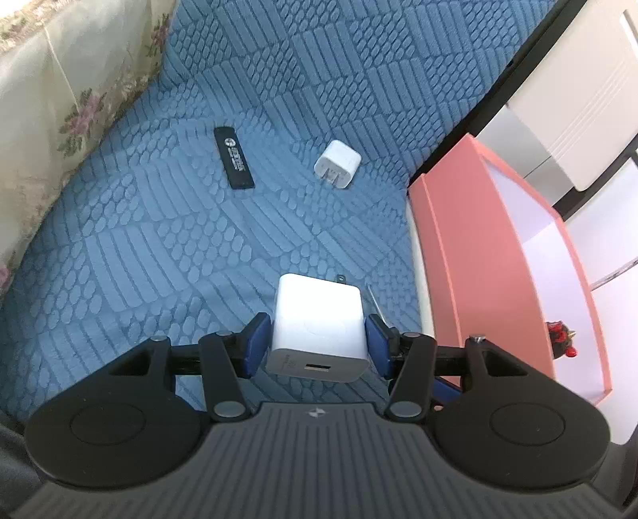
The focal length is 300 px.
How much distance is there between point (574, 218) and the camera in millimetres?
452

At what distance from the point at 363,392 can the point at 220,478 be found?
20.2 cm

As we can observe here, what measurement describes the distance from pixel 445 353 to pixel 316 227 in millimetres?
205

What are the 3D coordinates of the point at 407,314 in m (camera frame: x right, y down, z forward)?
(0.086, 0.063, 0.287)

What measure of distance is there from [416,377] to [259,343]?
0.067m

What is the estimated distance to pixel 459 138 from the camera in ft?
1.093

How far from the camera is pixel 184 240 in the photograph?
0.215 m

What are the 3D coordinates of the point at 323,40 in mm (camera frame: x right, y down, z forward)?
(1, -222, 257)

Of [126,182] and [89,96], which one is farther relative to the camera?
[126,182]

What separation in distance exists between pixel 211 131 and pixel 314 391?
0.268 m

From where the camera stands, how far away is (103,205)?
191 millimetres

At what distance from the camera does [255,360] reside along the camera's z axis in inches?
4.13

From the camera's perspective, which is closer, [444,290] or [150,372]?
[150,372]

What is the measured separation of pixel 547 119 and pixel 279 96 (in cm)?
36.3

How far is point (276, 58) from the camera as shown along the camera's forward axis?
272mm

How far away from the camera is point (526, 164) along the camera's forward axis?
615 millimetres

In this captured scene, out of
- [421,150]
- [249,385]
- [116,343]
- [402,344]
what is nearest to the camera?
[402,344]

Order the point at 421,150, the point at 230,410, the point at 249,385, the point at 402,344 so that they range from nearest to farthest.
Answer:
1. the point at 230,410
2. the point at 402,344
3. the point at 249,385
4. the point at 421,150

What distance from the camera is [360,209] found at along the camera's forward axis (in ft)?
1.081

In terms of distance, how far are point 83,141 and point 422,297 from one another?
371 millimetres

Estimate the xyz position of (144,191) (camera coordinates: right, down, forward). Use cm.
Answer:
(-14.9, -5.1, 21.6)

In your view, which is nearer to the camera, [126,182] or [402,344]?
[402,344]

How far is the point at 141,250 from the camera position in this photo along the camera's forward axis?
0.633 feet
